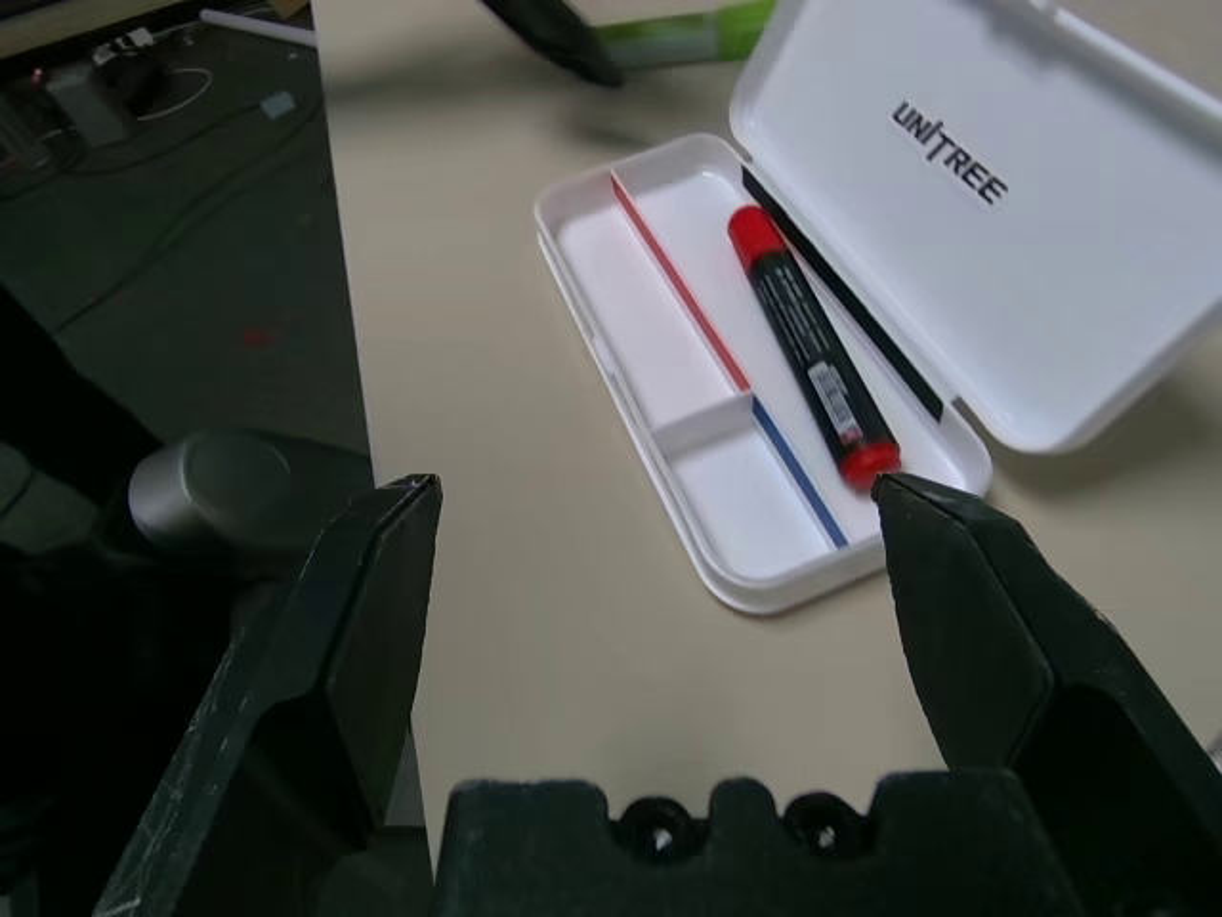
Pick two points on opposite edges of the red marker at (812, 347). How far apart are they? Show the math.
Physical size: about 1.6 cm
Opposite edges: (789, 360), (835, 336)
Size in pixels = sqrt((835 - 789)^2 + (360 - 336)^2) = 52 px
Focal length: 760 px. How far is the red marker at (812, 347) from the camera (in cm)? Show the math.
Depth = focal length * physical size / size in pixels = 760 * 1.6 / 52 = 23.4 cm
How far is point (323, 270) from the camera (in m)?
1.576
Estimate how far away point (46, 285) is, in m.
1.734
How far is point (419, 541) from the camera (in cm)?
11.3
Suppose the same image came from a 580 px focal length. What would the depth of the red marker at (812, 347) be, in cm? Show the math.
Depth = focal length * physical size / size in pixels = 580 * 1.6 / 52 = 17.8 cm
